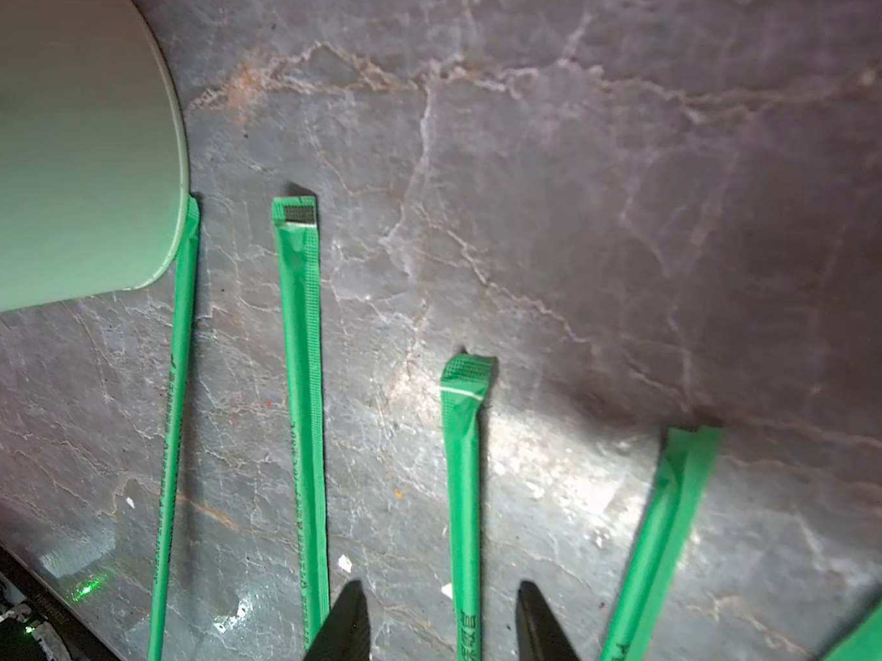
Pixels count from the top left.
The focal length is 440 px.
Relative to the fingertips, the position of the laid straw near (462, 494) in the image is higher.
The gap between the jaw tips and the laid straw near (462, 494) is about 4 centimetres.
